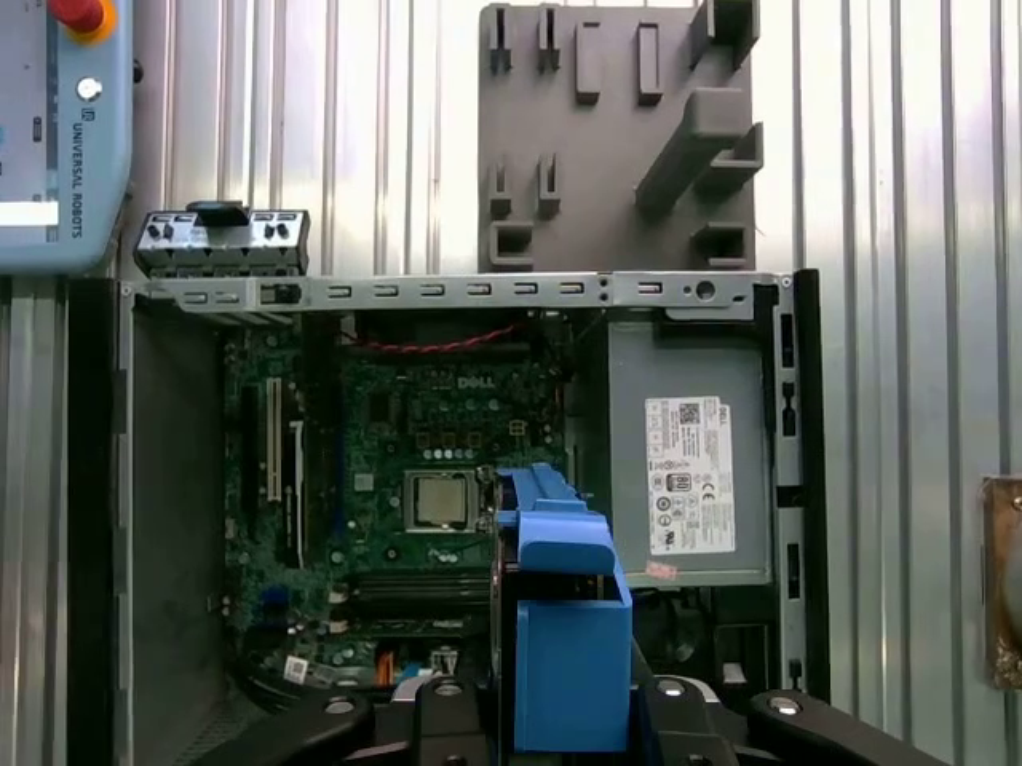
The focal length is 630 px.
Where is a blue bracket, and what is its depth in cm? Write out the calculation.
Location: (572, 645)
Edge pixels: (518, 612), (629, 604)
Size in the image = sqrt((629 - 518)^2 + (612 - 604)^2) = 111 px
Real size: about 2.0 cm
Distance from the camera = focal length * real size / size in the image = 630 * 2.0 / 111 = 11.4 cm
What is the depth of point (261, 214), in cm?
34.6
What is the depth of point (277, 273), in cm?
34.5
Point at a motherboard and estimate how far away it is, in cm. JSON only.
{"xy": [368, 447], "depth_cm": 45.0}
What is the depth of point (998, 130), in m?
0.486
